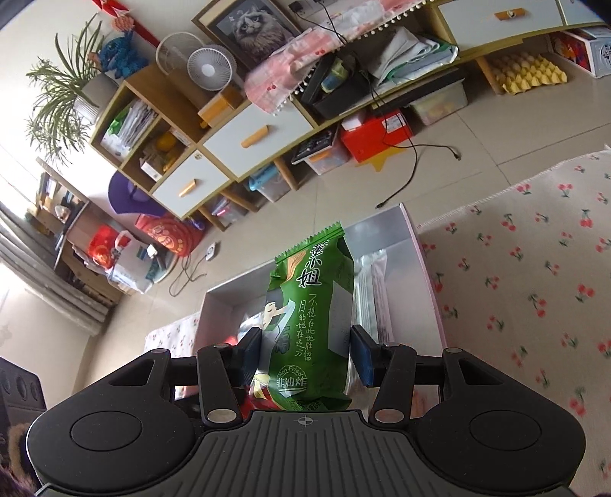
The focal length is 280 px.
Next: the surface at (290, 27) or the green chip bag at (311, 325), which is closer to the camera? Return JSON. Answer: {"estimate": "green chip bag at (311, 325)"}
